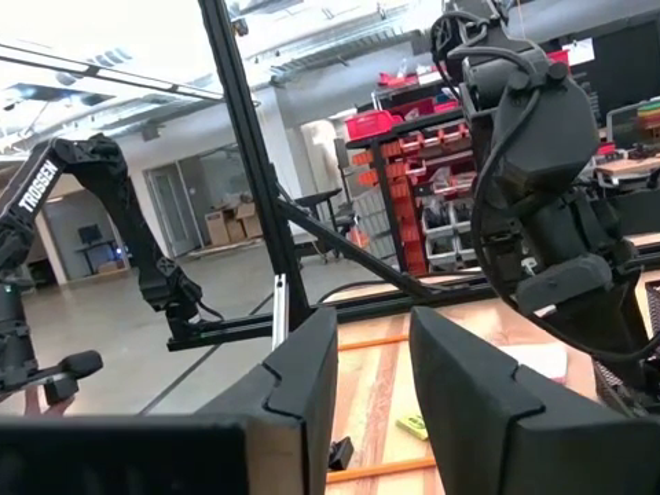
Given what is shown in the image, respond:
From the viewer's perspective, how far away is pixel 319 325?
0.09m

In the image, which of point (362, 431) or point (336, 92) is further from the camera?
point (336, 92)

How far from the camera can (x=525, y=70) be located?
1.005 feet

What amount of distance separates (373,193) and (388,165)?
252 millimetres

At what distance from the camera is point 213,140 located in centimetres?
492.3

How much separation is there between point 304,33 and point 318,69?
42.8cm

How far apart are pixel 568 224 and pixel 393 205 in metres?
2.31

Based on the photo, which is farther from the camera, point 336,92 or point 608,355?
point 336,92

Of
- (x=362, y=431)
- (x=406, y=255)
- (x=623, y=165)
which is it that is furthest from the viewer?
(x=406, y=255)

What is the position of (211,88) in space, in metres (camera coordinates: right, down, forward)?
(-1.304, -1.739, 4.842)

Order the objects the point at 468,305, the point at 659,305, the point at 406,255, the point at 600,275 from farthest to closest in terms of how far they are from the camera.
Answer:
the point at 406,255 > the point at 468,305 > the point at 659,305 > the point at 600,275

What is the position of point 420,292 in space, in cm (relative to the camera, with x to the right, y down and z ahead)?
(14.9, 7.4, 73.8)

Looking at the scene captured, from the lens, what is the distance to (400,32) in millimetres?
4687

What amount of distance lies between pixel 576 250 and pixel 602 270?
38 millimetres

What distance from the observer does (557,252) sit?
32.8 centimetres

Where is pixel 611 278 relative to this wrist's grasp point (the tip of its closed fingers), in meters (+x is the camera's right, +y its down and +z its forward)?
(0.181, 0.002, 0.191)

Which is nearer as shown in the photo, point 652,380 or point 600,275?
point 600,275

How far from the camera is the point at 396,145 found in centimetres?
249.0

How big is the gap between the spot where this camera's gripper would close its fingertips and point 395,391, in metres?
0.43

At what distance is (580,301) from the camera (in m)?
0.31

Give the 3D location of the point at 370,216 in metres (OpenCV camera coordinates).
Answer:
(0.259, -0.199, 2.857)

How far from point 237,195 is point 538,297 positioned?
16.061ft

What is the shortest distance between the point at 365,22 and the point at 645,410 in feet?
16.28

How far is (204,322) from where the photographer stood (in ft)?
2.83

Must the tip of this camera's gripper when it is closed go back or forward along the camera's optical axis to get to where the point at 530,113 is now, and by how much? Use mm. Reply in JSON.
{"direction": "forward", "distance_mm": 183}

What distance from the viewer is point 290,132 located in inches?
197.37

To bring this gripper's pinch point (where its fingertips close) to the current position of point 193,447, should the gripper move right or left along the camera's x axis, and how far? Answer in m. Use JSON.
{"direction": "left", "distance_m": 0.021}
